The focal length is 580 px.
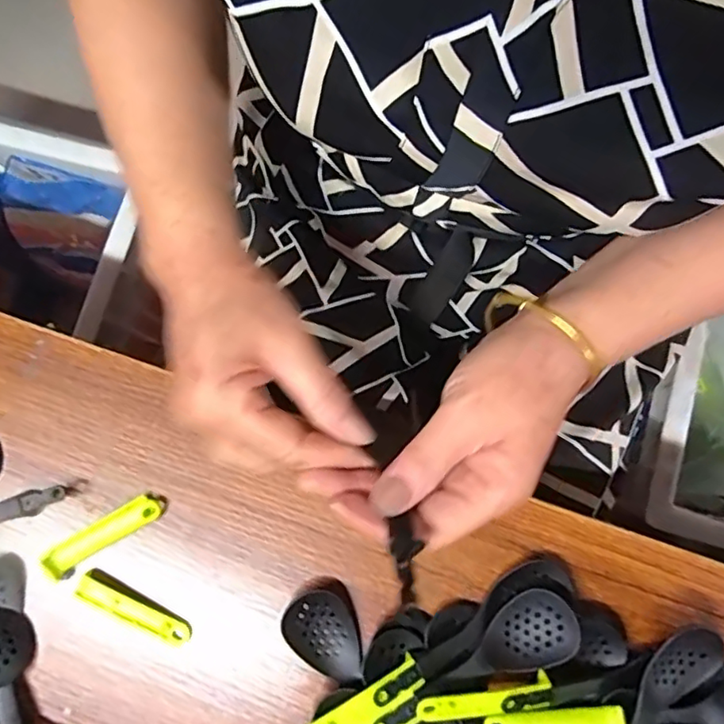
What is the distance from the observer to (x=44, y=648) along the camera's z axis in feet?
1.192

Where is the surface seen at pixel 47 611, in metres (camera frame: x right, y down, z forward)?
(-0.196, 0.156, 0.366)

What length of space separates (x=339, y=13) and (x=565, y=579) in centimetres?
32.4

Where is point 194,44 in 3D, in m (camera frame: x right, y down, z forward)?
(-0.096, -0.182, 0.326)

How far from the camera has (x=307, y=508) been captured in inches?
14.74

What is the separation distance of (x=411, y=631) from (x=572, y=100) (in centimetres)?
29.8

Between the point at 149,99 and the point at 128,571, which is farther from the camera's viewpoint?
the point at 128,571

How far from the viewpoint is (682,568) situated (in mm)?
365

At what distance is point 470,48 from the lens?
21.2 centimetres

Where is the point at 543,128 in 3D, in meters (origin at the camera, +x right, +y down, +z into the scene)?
(0.071, -0.092, 0.226)

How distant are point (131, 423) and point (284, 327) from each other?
0.162m

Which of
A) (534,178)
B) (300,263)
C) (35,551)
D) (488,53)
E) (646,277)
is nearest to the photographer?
(488,53)

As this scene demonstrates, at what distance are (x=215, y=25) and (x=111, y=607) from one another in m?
0.359

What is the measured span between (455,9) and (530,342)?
14.6 cm

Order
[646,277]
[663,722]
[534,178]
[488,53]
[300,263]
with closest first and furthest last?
[488,53] → [534,178] → [646,277] → [663,722] → [300,263]

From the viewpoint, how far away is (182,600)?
0.369 metres

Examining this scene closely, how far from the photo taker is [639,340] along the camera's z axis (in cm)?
29.4

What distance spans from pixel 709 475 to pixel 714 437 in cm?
4.4

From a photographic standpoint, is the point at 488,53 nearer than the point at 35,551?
Yes

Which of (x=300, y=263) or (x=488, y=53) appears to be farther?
(x=300, y=263)

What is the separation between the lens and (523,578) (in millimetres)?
359

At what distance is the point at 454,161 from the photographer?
25.5 cm

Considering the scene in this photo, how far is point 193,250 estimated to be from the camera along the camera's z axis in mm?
290
